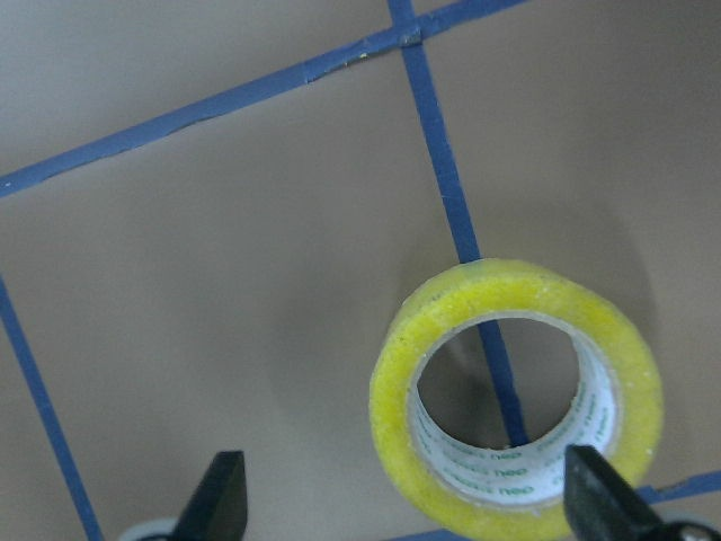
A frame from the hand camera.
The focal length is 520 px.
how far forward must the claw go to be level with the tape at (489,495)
About 5.7 centimeters
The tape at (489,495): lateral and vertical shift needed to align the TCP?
4.2 centimeters right, then 4.4 centimeters down
